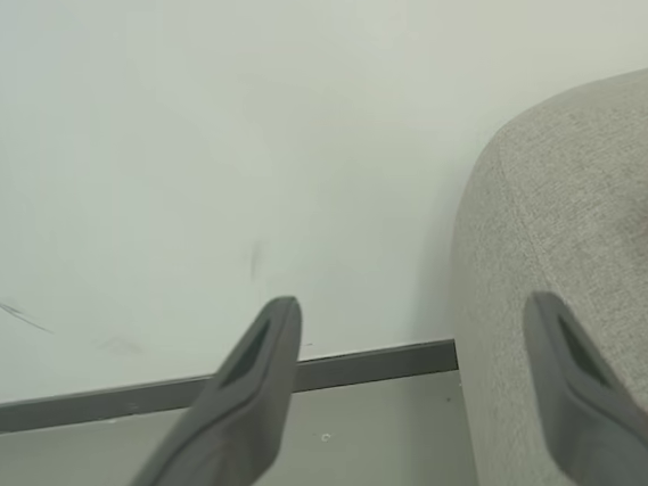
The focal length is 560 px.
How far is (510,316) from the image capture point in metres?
0.241

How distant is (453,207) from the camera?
46.4cm

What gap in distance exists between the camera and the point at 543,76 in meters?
0.392

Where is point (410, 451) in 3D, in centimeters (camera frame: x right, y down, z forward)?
(8.7, 20.3, 52.8)

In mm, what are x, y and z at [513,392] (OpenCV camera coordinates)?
(79, 61, 221)

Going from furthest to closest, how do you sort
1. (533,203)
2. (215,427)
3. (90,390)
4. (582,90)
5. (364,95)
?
(90,390)
(364,95)
(582,90)
(533,203)
(215,427)

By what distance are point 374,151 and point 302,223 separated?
0.301 ft

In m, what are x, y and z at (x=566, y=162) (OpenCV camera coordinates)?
(0.121, -0.040, 0.269)

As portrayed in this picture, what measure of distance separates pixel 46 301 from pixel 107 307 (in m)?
0.057

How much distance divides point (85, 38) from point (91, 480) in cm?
44.4

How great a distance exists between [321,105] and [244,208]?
0.114 metres

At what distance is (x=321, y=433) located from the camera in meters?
0.573

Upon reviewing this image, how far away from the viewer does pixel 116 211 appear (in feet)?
1.613

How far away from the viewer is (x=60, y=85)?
42.7cm

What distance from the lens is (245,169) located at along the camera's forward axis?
0.458 meters

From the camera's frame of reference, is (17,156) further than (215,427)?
Yes

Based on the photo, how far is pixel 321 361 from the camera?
594mm

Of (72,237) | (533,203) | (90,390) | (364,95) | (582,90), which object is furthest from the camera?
(90,390)

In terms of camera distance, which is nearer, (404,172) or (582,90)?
(582,90)

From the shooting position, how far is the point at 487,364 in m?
0.262

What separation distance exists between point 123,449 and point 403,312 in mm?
349

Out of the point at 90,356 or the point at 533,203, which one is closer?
the point at 533,203

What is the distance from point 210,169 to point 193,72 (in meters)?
0.077
